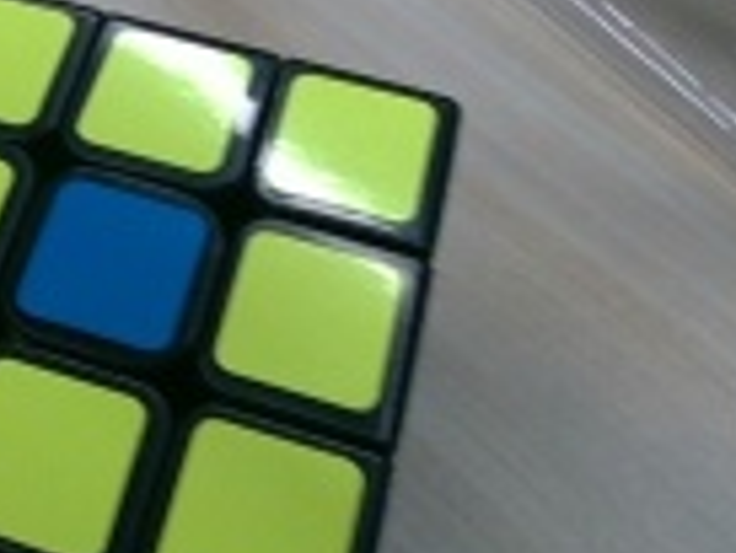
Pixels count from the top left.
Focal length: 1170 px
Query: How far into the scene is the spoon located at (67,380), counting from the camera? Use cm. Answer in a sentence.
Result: I don't see a spoon.
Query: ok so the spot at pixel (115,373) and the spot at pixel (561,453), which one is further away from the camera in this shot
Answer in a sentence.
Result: That would be the spot at pixel (561,453).
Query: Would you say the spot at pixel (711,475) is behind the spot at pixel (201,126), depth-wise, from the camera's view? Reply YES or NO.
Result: YES
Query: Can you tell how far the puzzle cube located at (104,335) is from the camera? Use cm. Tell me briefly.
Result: Approximately 10.1 cm.
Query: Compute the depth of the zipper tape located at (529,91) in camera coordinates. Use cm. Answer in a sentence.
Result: I can't spot any zipper tape.
